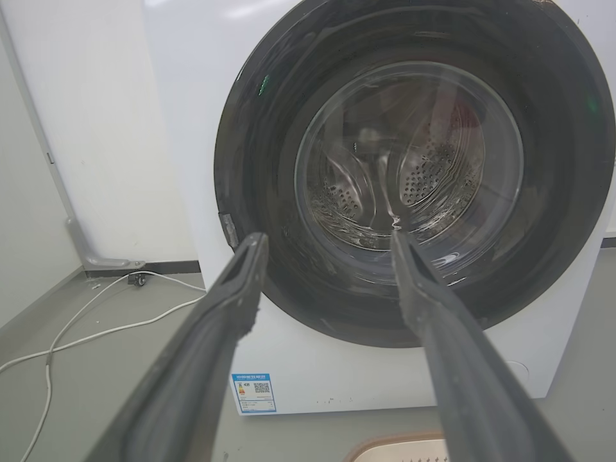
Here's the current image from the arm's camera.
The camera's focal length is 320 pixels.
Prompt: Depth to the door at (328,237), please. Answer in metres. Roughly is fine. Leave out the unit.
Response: 0.50

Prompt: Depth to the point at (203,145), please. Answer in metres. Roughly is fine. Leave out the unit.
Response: 0.41

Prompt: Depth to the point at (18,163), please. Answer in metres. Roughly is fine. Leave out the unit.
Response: 0.95

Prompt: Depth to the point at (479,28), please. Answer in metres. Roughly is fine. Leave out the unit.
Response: 0.31

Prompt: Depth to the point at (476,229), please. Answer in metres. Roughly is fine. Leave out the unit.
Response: 0.46

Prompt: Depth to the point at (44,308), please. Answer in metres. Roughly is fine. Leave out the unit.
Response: 1.10

